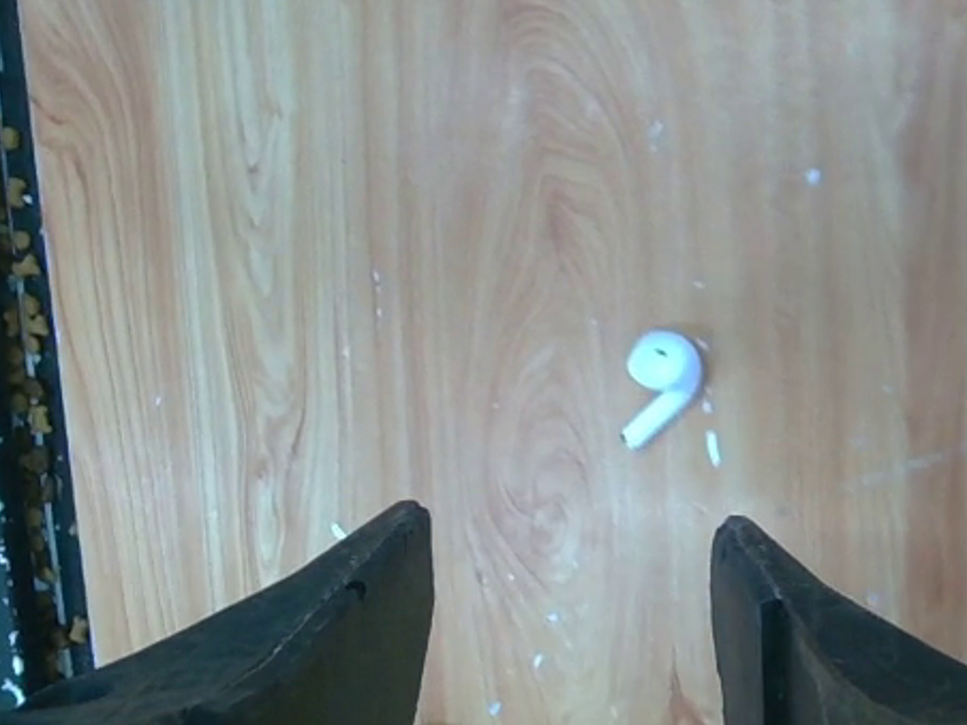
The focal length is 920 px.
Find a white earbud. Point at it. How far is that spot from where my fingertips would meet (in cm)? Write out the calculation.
Where the fingertips would meet: at (568, 531), depth ≈ 14.9 cm
White earbud: at (668, 360), depth ≈ 23.1 cm
Forward = object depth - fingertip depth = 23.1 - 14.9 = 8.2 cm
Right of the fingertips ≈ 2.2 cm
Down from the fingertips ≈ -3.3 cm
Distance = √(forward² + right² + down²) = √(8.2² + 2.2² + (-3.3)²) = 9.1 cm
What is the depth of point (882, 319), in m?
0.22
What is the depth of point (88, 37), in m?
0.27
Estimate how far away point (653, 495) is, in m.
0.24
